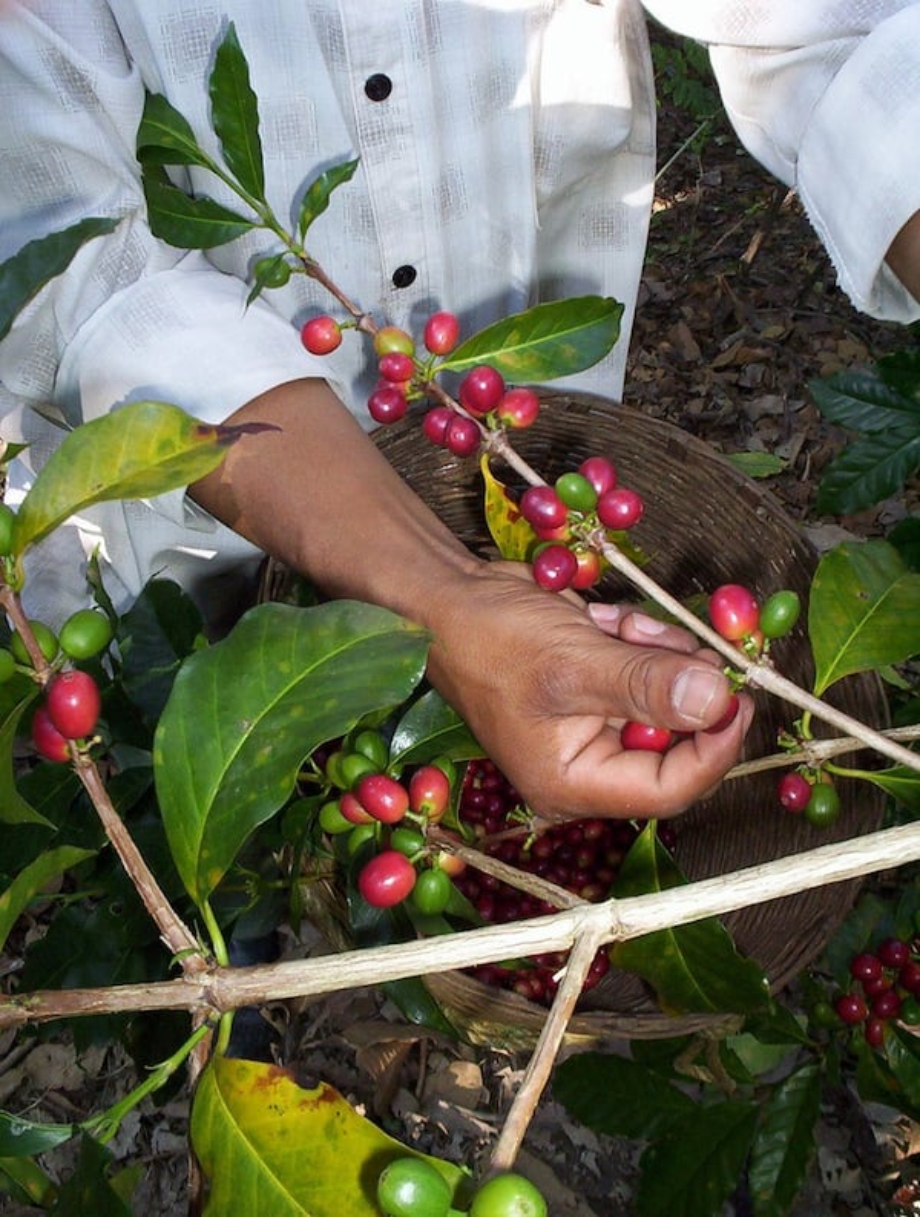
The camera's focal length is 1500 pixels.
viewer distance to the green leaf near (x=267, y=718)	458 millimetres.
estimated width of the woven basket near (x=687, y=563)	314 millimetres.
